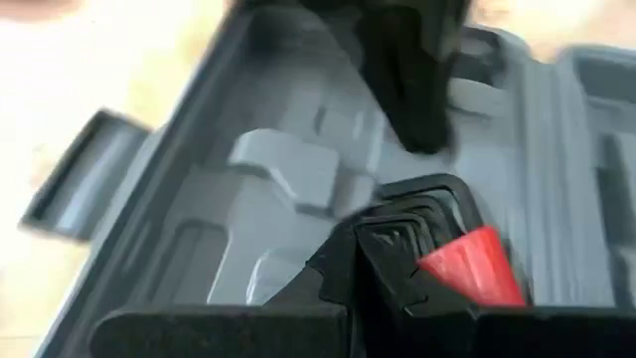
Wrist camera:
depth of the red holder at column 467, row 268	3.8 in.
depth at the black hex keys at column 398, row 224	4.3 in.
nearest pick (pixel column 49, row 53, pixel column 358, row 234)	Pixel column 358, row 234.
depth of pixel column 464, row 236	3.9 in.
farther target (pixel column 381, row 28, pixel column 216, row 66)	Pixel column 216, row 66.
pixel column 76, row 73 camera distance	6.3 in.
